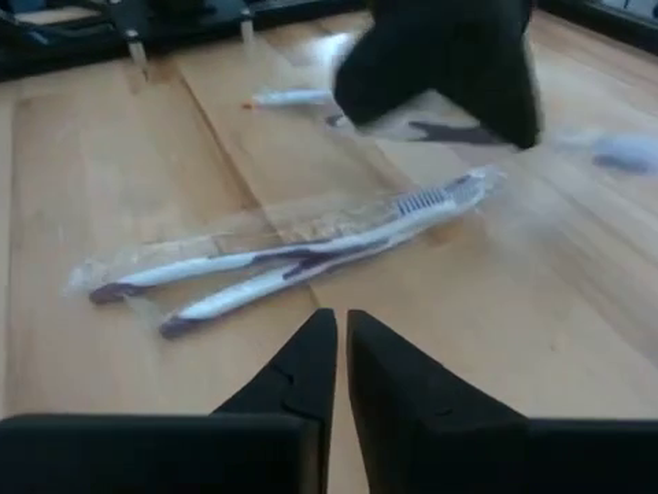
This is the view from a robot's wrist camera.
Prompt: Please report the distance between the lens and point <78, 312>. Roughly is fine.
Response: 21 centimetres

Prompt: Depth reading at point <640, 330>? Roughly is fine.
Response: 20 centimetres

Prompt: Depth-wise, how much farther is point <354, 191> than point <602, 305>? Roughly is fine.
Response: 6 centimetres

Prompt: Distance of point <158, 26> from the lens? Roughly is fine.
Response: 41 centimetres

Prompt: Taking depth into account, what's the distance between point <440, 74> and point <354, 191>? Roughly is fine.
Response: 12 centimetres

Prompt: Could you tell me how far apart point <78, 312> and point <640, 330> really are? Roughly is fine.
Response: 26 centimetres

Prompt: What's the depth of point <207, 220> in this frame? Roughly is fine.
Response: 25 centimetres

